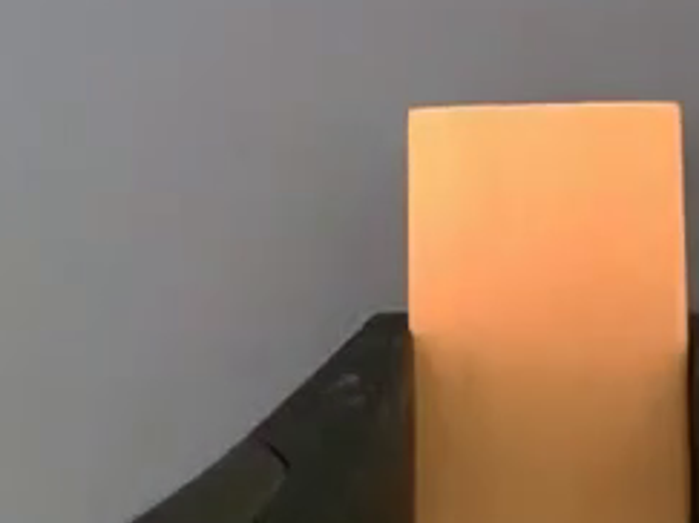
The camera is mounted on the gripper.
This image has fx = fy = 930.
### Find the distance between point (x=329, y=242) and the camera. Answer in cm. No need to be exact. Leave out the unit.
12

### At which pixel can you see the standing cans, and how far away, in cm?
Not visible.

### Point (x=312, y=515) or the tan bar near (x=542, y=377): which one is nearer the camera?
point (x=312, y=515)

